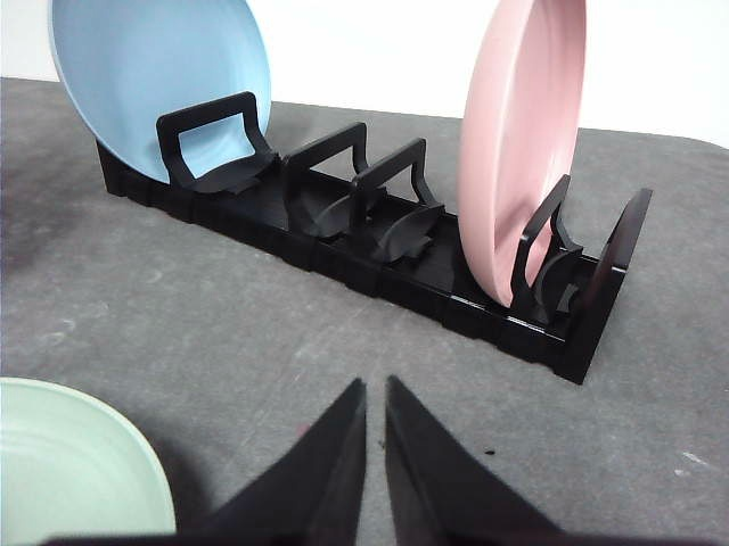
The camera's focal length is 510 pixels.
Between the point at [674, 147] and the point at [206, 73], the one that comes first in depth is the point at [206, 73].
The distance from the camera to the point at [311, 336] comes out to 12 in.
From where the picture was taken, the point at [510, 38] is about 9 in away.
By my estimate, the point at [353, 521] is 4 in from the camera.
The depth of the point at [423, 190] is 16 in.
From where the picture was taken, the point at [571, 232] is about 18 in away.
